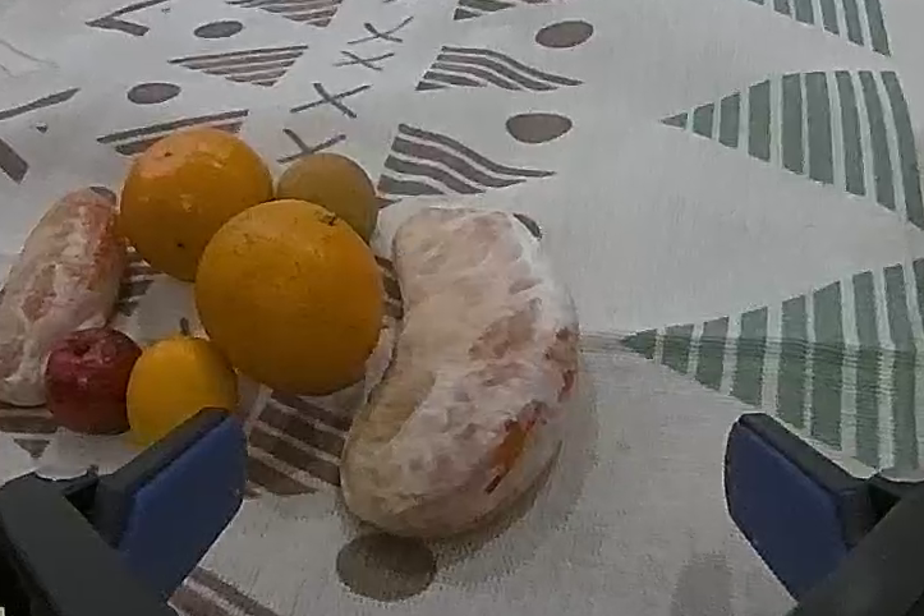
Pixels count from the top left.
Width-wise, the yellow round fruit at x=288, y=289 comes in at 4.0 cm.
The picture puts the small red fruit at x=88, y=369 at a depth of 19.2 cm.
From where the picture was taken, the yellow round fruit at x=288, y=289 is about 18.9 cm away.
